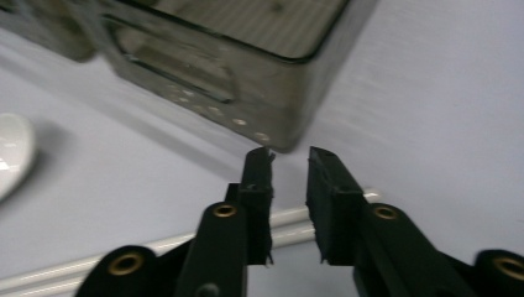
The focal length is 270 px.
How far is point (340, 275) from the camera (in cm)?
13.4
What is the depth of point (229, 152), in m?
0.169
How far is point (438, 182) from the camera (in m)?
0.162
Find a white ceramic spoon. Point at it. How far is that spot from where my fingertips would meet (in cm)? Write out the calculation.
Where the fingertips would meet: pixel (282, 164), depth ≈ 11.2 cm
White ceramic spoon: pixel (16, 133), depth ≈ 15.9 cm
Ahead = object depth − fingertip depth = 15.9 − 11.2 = 4.7 cm
Right of the fingertips ≈ -15.5 cm
Down from the fingertips ≈ -1.6 cm
Distance = √(ahead² + right² + down²) = √(4.7² + (-15.5)² + (-1.6)²) = 16.3 cm
